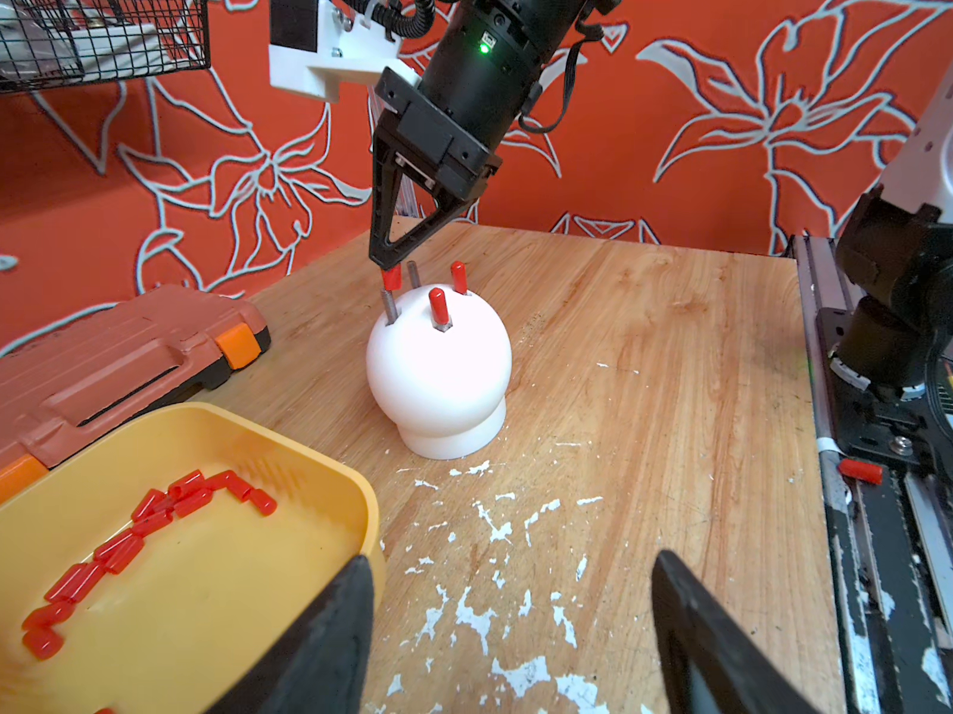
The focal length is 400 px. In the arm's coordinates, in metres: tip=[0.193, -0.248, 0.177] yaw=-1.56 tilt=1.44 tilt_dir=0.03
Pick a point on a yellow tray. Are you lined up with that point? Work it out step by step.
Yellow tray: pixel (173, 628)
Spot straight below the gripper: below the picture
Error right in the picture ≈ -0.227 m
Error up in the picture ≈ 0.061 m
Picture right, in the arm's axes = (cos(yaw), sin(yaw)) = (cos(-1.56), sin(-1.56)) = (0.011, -1.000)
Picture up, in the arm's axes = (-sin(yaw), cos(yaw)) = (1.000, 0.011)
Move = error right × picture right + error up × picture up = -0.227 × (0.011, -1.000) + 0.061 × (1.000, 0.011) = (0.059, 0.228) m
Target = tip + move = (0.193, -0.248) + (0.059, 0.228) = (0.252, -0.020) m
Length of the move = √(0.059² + 0.228²) = 0.236 m
Lined up (within 0.02 m)? 0.236 ≥ 0.02, so no
